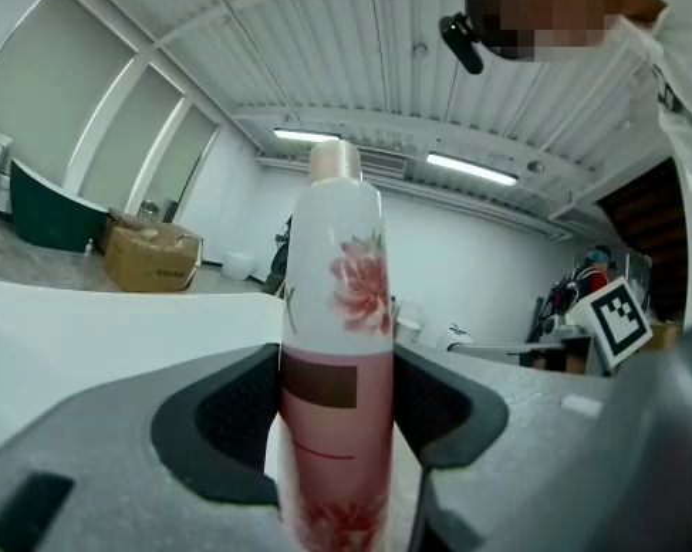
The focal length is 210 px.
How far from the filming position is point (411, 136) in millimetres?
2563

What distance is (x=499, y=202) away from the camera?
129.16 inches

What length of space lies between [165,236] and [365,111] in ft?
9.34

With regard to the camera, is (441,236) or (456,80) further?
(441,236)

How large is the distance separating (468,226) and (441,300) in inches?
55.41

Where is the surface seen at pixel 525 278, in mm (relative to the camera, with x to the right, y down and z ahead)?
(3221, 158, 3304)

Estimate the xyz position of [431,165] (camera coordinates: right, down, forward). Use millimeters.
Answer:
(1417, -1763, 3076)

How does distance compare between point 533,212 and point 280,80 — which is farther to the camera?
point 533,212

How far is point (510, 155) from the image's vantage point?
1.91 m

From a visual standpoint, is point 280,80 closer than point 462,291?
Yes

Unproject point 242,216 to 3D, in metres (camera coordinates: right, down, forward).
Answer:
(-2.352, -1.306, 4.400)

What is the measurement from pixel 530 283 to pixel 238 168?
608.7 centimetres

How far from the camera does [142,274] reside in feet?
5.12

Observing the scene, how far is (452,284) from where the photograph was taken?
357.5 cm

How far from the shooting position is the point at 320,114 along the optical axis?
2421 mm

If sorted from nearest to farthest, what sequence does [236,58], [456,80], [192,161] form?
[456,80]
[236,58]
[192,161]

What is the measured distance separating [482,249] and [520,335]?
1750 mm

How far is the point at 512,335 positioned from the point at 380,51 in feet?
15.17

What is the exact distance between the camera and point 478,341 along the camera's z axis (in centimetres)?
347.9

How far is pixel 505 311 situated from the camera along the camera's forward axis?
338.9 centimetres

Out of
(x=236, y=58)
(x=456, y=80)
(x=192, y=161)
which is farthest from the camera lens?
(x=192, y=161)

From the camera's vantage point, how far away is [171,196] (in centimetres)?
281.4

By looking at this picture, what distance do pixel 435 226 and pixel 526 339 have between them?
2.71 m
